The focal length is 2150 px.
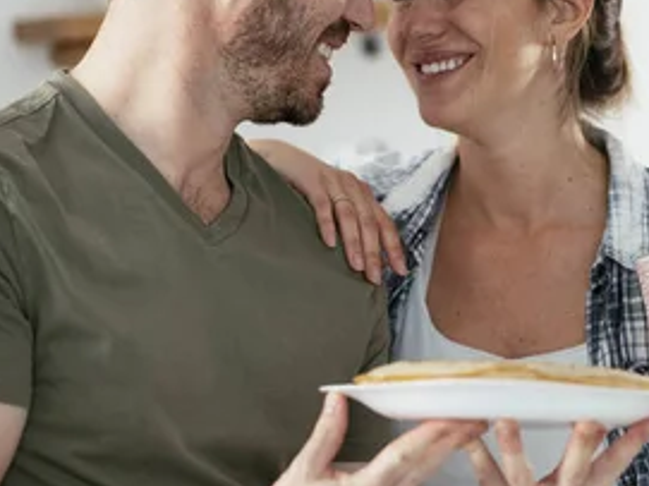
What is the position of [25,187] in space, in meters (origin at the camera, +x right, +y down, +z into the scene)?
(-0.25, -0.05, 1.84)

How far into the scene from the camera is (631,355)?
2.16 meters

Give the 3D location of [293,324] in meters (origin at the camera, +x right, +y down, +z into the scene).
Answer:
(-0.03, 0.07, 1.97)

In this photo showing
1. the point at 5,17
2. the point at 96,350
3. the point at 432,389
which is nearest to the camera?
the point at 432,389

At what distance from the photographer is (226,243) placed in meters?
1.96

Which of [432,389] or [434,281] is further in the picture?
[434,281]

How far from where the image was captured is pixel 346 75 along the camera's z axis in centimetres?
359

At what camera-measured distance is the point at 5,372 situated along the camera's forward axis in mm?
1753

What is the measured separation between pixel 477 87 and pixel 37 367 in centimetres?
66

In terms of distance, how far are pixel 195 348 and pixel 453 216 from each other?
1.78 feet

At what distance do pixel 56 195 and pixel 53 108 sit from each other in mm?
105

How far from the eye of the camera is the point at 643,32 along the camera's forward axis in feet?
11.5

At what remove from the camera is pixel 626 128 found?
11.7ft

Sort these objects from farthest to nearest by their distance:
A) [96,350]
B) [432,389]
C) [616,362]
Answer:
[616,362] → [96,350] → [432,389]

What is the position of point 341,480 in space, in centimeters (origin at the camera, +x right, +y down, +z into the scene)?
(1, 18, 161)

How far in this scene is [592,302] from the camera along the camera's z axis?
2.20 m

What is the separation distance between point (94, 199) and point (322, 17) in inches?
10.7

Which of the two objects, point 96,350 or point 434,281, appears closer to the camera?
point 96,350

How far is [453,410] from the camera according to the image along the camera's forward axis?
1558 millimetres

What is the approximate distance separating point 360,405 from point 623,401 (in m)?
0.49

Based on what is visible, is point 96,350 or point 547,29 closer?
point 96,350

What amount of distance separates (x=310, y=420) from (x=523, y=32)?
563mm

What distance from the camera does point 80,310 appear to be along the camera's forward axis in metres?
1.83
